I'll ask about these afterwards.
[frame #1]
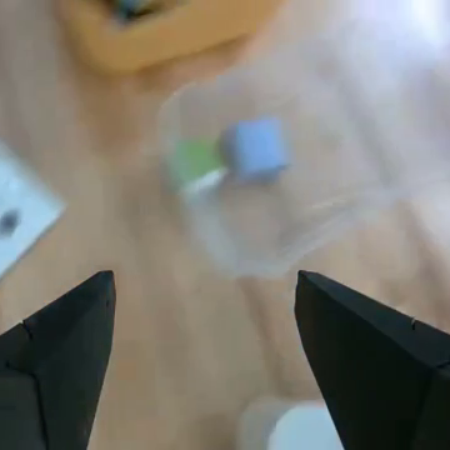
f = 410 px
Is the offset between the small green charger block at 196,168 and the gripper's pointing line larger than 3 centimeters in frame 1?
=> no
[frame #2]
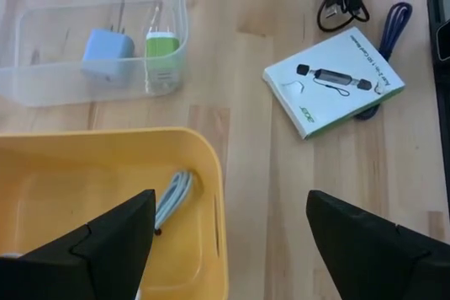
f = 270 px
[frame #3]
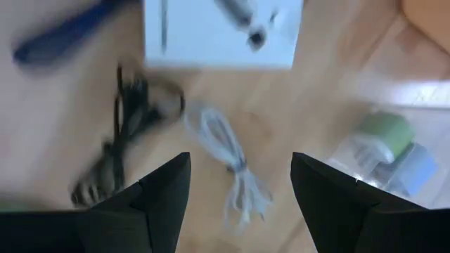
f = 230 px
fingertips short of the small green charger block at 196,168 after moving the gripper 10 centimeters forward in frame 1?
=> yes
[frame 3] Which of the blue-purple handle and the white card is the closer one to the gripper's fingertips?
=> the white card
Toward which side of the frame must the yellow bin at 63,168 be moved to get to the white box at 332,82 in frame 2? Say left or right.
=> right
